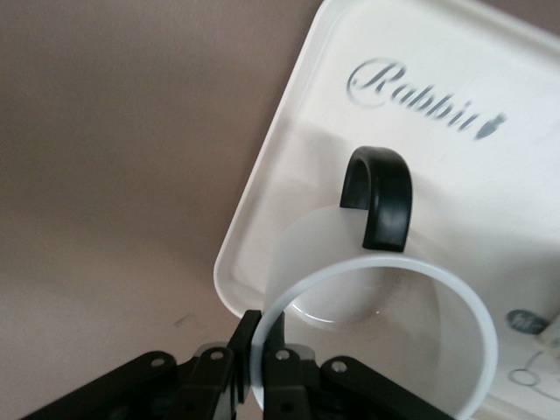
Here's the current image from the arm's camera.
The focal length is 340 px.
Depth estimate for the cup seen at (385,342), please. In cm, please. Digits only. 17.7
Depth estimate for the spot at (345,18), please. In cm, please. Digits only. 17.8
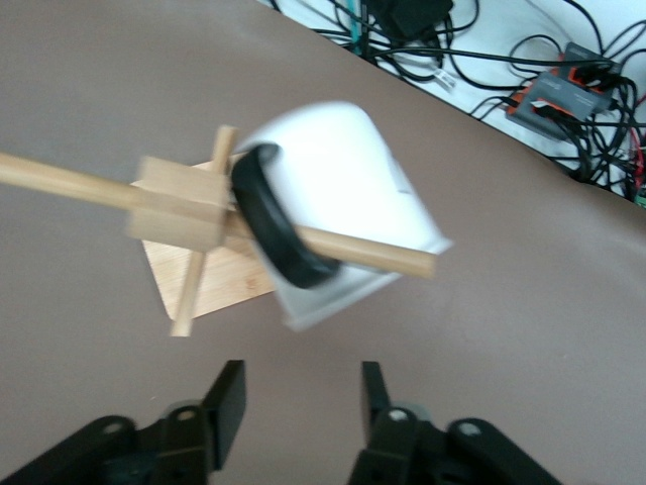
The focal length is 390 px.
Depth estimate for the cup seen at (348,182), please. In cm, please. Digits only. 16.7
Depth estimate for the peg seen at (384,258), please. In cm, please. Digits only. 13.9
